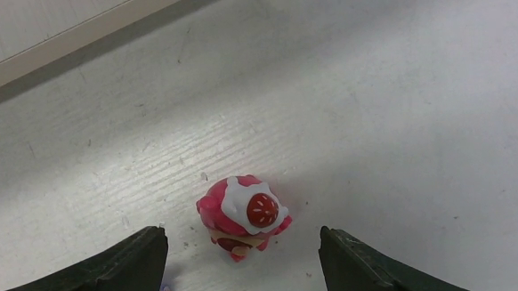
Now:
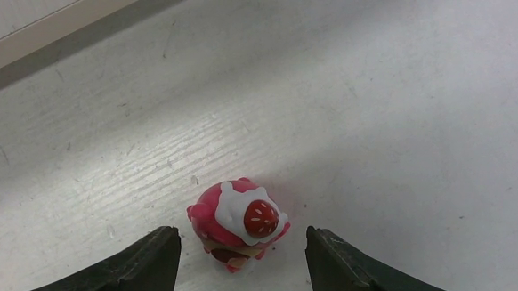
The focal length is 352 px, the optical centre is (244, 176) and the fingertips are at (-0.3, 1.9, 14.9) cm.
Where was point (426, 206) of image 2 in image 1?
[422, 206]
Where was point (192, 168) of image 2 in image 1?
[202, 165]
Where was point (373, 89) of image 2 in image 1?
[373, 95]
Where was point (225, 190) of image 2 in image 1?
[231, 184]
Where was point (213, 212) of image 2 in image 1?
[219, 204]
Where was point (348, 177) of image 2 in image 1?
[348, 177]
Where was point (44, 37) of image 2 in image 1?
[72, 44]
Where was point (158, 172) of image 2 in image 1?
[171, 168]
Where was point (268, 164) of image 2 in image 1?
[273, 163]
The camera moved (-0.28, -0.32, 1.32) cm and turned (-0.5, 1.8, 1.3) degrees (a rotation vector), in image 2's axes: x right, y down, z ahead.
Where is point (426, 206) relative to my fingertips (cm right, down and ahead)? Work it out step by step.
Same point in image 1: (422, 206)
Lens distortion: small
Corrected for the turn = (422, 206) rotated by (0.5, -1.8, -1.3) degrees = (409, 199)
Disparity in x = 409 - 426 = -17 px
Pixels from centre = 409 - 244 = 165 px
Depth = (focal length × move right - pixels from centre × move ahead) / disparity = (352 × (-0.28) - 165 × 1.32) / (-17) = (-98.56 - 217.8) / (-17) = -316.36 / (-17) = 18.6 cm
Right of the camera = (x - centre x) × depth / focal length = (426 - 244) × 18.6 / 352 = 9.6 cm
Down from the camera = (y - centre y) × depth / focal length = (206 - 176) × 18.6 / 352 = 1.6 cm
From the fingertips = (right, down, depth) - fingertips = (9.6, 1.6, 18.6) - (-0.3, 1.9, 14.9) = (9.9, -0.3, 3.7) cm
Between the fingers? no
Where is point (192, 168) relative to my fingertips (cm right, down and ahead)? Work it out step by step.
Same point in image 1: (202, 165)
Lens distortion: small
Corrected for the turn = (202, 165) rotated by (0.5, -1.8, -1.3) degrees = (190, 163)
Disparity in y = 163 - 168 = -5 px, too small to triangulate
Depth by eye ≈ 18.5 cm
Right of the camera = (x - centre x) × depth / focal length = (192 - 244) × 18.5 / 352 = -2.7 cm
Down from the camera = (y - centre y) × depth / focal length = (168 - 176) × 18.5 / 352 = -0.4 cm
From the fingertips = (right, down, depth) - fingertips = (-2.7, -0.4, 18.5) - (-0.3, 1.9, 14.9) = (-2.4, -2.3, 3.6) cm
Between the fingers? no
